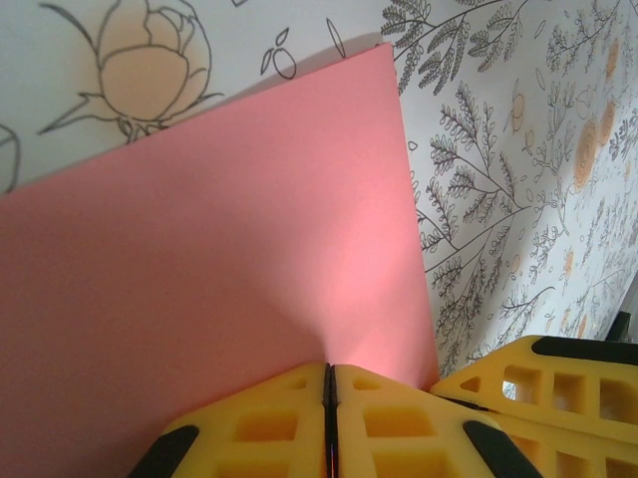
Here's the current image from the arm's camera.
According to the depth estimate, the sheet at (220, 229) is sixty-eight millimetres from the camera.
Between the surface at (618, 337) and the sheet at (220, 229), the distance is five hundred fifteen millimetres.
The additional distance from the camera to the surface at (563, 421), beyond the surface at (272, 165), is thirty millimetres.
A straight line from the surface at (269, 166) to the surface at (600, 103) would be two hundred thirty-two millimetres long.
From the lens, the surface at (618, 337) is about four hundred thirty millimetres away.
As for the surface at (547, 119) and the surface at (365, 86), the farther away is the surface at (547, 119).
